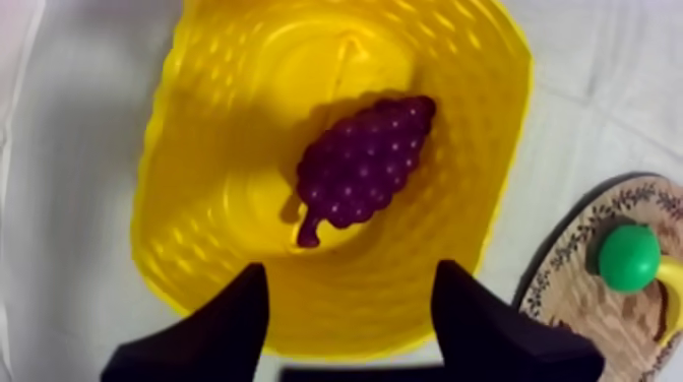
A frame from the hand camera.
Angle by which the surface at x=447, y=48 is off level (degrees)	76 deg
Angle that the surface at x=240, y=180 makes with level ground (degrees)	8 deg
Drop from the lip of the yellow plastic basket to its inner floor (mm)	109 mm
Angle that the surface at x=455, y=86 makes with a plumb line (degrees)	15 deg
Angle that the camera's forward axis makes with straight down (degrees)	10 deg
